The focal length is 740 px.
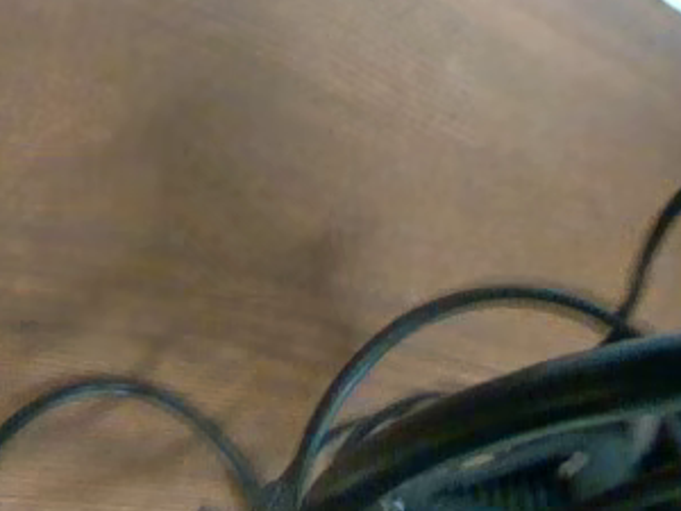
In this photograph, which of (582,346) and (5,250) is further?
(582,346)

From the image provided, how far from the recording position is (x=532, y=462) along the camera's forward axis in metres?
0.237

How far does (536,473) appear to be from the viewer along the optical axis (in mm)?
234

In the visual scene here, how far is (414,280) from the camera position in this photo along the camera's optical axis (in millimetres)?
419

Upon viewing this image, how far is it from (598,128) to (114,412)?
1.421 feet

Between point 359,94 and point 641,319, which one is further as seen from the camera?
point 641,319

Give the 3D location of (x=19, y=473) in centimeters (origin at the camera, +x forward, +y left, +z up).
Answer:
(27.5, 12.1, -8.2)

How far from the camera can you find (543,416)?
0.068 m

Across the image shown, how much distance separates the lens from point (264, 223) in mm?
371

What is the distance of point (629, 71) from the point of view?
2.062 ft

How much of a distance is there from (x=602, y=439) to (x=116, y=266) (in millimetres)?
207

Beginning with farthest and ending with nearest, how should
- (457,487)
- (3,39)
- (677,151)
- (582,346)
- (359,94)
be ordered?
(677,151)
(582,346)
(359,94)
(3,39)
(457,487)

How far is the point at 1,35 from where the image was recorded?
0.320 m

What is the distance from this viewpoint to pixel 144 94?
1.158 ft

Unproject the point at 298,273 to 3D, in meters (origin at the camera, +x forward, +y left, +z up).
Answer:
(0.374, 0.021, -0.009)

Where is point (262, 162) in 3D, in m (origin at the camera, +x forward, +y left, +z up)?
(0.381, 0.041, 0.048)

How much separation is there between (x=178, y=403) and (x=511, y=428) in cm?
26.7

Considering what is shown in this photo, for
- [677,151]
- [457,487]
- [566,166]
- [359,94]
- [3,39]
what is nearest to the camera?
[457,487]

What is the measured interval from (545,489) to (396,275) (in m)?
0.193

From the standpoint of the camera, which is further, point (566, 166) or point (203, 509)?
point (566, 166)

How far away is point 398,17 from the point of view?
1.563 ft

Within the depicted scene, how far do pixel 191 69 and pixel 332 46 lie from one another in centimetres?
9.8

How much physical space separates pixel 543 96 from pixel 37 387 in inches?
16.08
